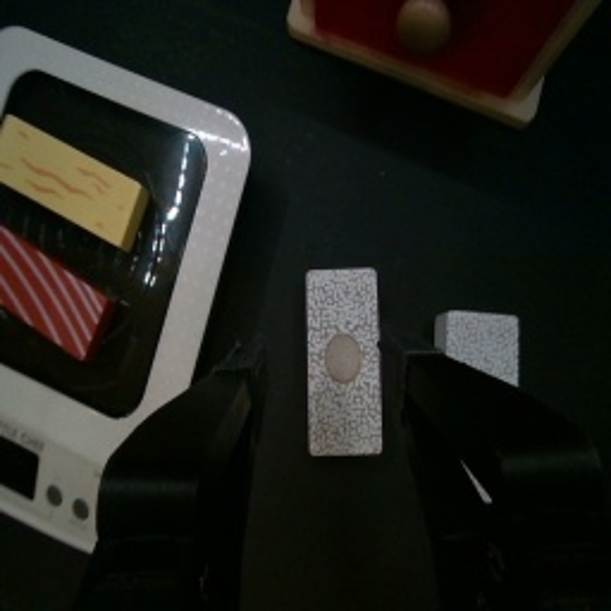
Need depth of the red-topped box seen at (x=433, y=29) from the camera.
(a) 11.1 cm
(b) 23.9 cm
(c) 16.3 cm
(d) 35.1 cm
c
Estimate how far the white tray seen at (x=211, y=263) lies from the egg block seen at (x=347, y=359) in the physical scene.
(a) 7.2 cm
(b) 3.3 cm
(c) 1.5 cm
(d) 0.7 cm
a
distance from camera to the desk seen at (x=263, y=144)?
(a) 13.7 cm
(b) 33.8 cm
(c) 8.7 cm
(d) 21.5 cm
d
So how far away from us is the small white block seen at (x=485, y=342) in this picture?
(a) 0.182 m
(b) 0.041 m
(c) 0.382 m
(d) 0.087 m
a
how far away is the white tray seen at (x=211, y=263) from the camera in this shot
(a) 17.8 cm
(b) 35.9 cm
a
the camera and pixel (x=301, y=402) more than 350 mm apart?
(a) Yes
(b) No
b
